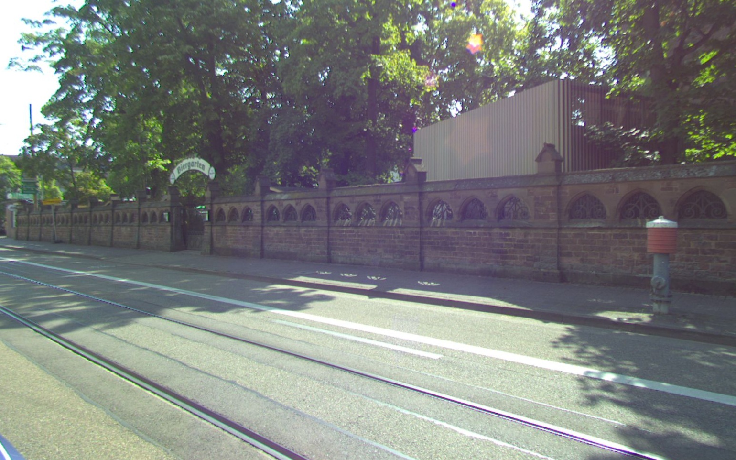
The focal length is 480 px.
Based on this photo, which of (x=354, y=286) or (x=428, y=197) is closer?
(x=354, y=286)

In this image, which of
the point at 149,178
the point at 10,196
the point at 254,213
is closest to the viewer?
the point at 254,213

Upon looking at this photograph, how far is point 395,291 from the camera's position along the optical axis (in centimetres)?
962

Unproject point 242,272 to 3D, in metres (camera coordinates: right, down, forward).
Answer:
(-3.60, 1.18, 13.88)

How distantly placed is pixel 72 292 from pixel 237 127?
1372 centimetres

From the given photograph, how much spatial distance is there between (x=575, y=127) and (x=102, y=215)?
2589cm

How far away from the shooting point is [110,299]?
9340 millimetres

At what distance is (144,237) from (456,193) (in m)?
17.9

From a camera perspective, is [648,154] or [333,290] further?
[648,154]

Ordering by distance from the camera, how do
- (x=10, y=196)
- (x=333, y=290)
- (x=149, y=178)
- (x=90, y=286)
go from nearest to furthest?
(x=333, y=290)
(x=90, y=286)
(x=149, y=178)
(x=10, y=196)

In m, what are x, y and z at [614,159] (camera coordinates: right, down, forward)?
(6.22, -1.72, 11.79)

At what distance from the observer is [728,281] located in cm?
777

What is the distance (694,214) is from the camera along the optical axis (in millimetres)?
8221

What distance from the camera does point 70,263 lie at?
65.9ft

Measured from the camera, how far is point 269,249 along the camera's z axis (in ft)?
54.6

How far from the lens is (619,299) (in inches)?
315

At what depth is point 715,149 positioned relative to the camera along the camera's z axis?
1077 centimetres

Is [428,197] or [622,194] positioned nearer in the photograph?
[622,194]

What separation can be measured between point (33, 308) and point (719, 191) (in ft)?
39.1

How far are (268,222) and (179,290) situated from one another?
6.40 metres

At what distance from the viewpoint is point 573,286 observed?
9167 millimetres

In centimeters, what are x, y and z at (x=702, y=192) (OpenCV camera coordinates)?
(582, -63, 811)

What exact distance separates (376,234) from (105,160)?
84.6ft
